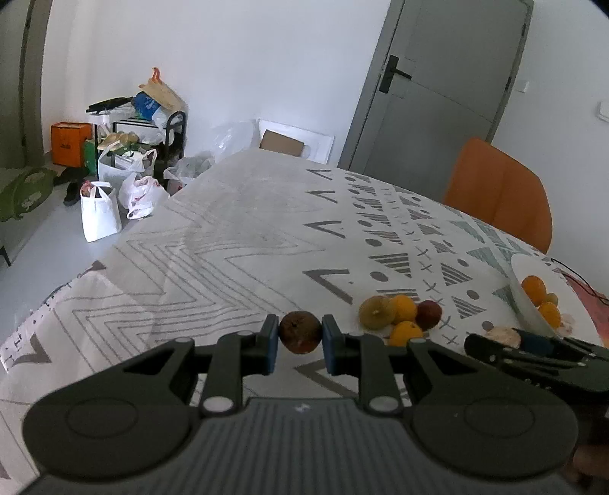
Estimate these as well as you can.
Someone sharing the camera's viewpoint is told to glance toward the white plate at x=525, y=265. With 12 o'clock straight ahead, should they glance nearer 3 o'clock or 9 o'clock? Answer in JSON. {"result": "3 o'clock"}
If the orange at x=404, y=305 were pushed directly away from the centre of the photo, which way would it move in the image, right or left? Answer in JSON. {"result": "right"}
